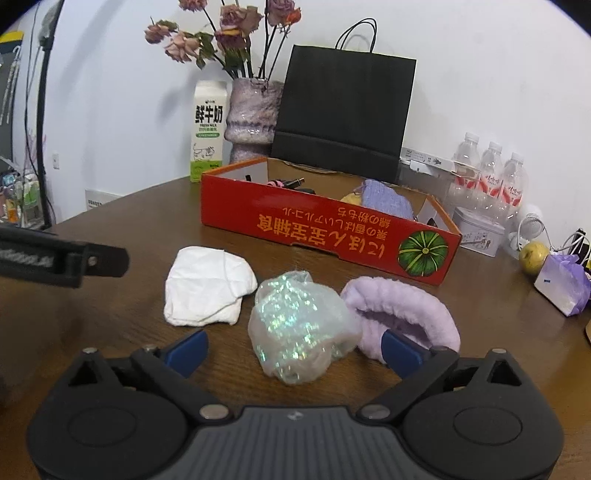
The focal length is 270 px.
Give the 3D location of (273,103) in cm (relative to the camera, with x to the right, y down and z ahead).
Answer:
(-4.7, -34.0, 50.0)

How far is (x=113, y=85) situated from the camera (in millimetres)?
688

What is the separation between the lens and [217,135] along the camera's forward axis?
52.2cm

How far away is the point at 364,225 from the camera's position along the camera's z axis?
0.294 metres

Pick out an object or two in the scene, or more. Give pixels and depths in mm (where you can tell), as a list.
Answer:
- lilac band (402, 314)
- purple pouch (386, 204): 364 mm
- shiny bag (299, 325): 142 mm

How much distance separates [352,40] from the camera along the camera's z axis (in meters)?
0.460

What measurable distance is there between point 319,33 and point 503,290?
0.658 m

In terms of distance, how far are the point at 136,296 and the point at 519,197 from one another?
2.275 feet

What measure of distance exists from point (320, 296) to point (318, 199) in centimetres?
16.8

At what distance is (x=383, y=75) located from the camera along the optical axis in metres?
0.396

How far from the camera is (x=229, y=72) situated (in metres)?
0.474

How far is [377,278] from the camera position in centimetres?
19.4

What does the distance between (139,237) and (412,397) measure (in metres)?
0.343

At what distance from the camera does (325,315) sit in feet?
0.479

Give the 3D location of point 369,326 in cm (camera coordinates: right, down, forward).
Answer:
(5.3, 4.3, 18.8)

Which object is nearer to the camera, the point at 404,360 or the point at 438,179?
the point at 404,360

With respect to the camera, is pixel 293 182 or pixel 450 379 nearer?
pixel 450 379

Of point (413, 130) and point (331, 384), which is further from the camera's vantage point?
point (413, 130)
